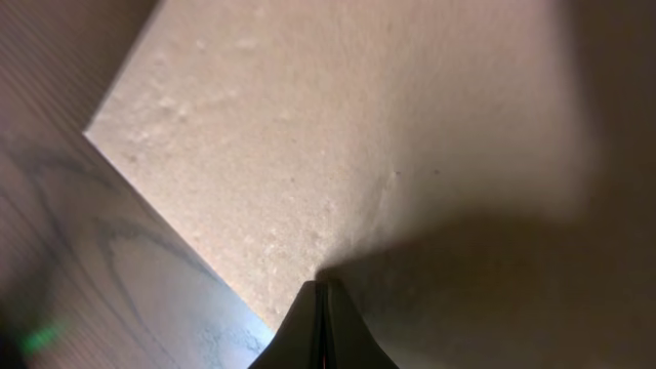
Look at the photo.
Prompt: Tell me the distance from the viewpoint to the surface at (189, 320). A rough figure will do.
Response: 23 cm.

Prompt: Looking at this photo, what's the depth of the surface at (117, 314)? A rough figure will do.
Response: 25 cm.

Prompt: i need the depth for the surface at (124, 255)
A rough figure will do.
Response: 24 cm.

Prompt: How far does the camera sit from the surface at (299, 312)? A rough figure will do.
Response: 7 cm.

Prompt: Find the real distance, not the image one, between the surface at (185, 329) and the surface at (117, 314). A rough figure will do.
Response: 6 cm.

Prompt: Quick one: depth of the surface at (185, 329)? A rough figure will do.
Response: 23 cm.

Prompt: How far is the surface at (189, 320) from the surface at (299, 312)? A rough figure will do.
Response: 19 cm.

